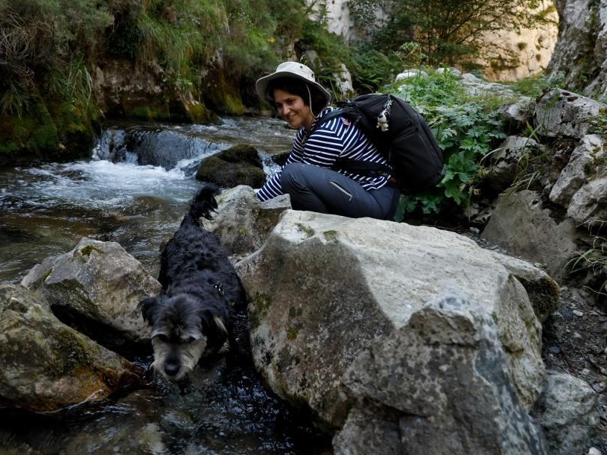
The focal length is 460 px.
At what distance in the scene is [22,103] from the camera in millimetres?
9432

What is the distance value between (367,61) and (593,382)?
2416cm

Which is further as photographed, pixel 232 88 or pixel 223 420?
pixel 232 88

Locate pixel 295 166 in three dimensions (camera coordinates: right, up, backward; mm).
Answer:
(-85, 607, -4586)

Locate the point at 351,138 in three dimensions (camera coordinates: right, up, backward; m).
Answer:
(0.45, 0.85, -4.40)

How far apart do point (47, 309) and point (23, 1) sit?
8.01 metres

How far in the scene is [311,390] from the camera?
8.89ft

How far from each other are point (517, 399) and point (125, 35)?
1305cm

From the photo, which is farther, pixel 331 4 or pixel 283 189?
pixel 331 4

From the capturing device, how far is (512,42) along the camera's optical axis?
29034 millimetres

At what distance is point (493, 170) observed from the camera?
573 cm

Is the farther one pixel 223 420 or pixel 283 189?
pixel 283 189

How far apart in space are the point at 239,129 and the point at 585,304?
1169 cm

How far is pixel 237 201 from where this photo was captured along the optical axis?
213 inches

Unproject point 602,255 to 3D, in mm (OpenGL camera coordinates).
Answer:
(2441, -233, -3889)

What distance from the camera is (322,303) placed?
2.85 metres

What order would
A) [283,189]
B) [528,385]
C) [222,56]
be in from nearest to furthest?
1. [528,385]
2. [283,189]
3. [222,56]

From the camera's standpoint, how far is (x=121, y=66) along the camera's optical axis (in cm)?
1251

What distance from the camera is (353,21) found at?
27.5 m

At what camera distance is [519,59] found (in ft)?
95.9

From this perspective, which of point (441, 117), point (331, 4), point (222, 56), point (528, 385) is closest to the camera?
point (528, 385)

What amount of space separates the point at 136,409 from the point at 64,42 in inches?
384

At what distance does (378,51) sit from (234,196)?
23.9 metres
